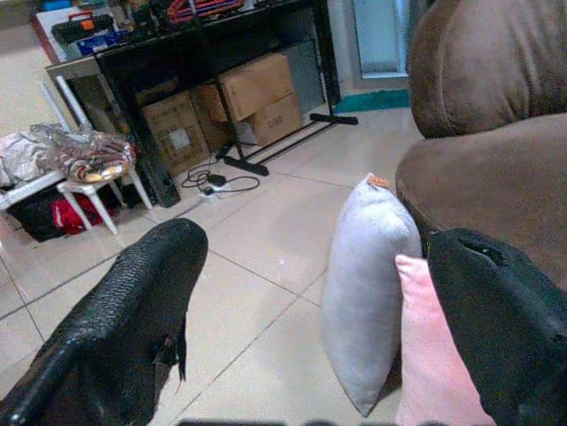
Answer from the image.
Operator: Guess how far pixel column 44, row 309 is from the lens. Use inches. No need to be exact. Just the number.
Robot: 48
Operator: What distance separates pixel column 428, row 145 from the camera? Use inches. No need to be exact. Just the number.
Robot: 29
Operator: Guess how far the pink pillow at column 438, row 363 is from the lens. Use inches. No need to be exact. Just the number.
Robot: 19
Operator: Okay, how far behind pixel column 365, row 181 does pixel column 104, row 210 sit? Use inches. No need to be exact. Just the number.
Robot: 31
